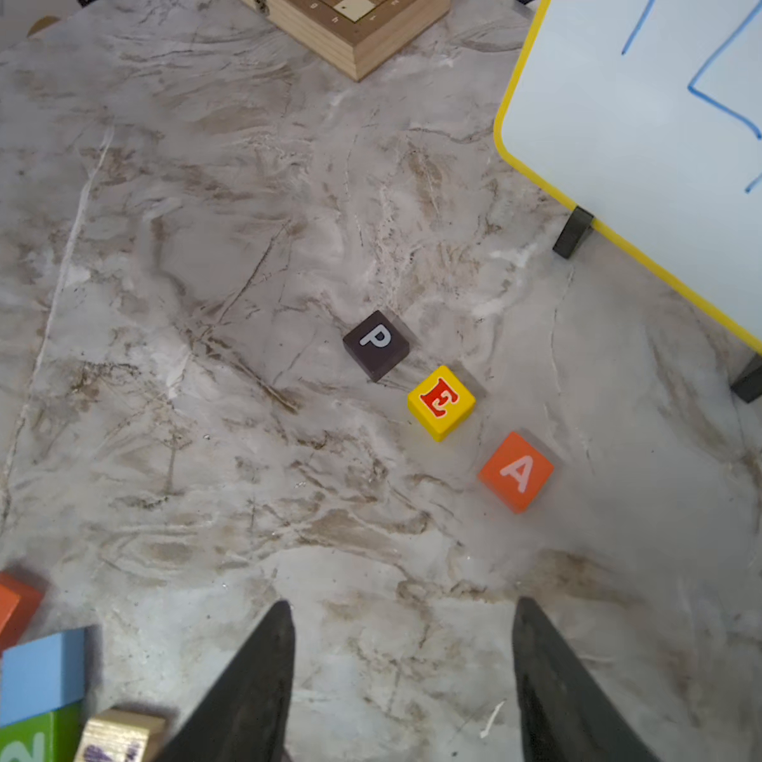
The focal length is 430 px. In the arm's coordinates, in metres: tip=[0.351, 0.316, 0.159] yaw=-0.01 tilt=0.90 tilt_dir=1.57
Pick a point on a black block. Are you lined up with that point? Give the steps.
Black block: at (376, 345)
Spot straight below the gripper: (410, 605)
Error right in the picture: about -0.019 m
Error up in the picture: about 0.132 m
Picture right, in the arm's axes = (cos(yaw), sin(yaw)) = (cos(-0.01), sin(-0.01)) = (1.000, -0.010)
Picture up, in the arm's axes = (-sin(yaw), cos(yaw)) = (0.010, 1.000)
Move = error right * picture right + error up * picture up = -0.019 * (1.000, -0.010) + 0.132 * (0.010, 1.000) = (-0.018, 0.132) m
Goal = tip + move = (0.351, 0.316) + (-0.018, 0.132) = (0.333, 0.448) m
Distance to move = sqrt((-0.018)^2 + 0.132^2) = 0.133 m
Lined up (within 0.02 m)? 0.133 >= 0.02, so no
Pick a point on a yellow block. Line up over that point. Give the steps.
Yellow block: at (440, 401)
Spot straight below the gripper: (410, 605)
Error right in the picture: about 0.018 m
Error up in the picture: about 0.097 m
Picture right, in the arm's axes = (cos(yaw), sin(yaw)) = (cos(-0.01), sin(-0.01)) = (1.000, -0.010)
Picture up, in the arm's axes = (-sin(yaw), cos(yaw)) = (0.010, 1.000)
Move = error right * picture right + error up * picture up = 0.018 * (1.000, -0.010) + 0.097 * (0.010, 1.000) = (0.019, 0.097) m
Goal = tip + move = (0.351, 0.316) + (0.019, 0.097) = (0.370, 0.413) m
Distance to move = sqrt(0.019^2 + 0.097^2) = 0.099 m
Lined up to begin with (within 0.02 m)? 0.099 >= 0.02, so no
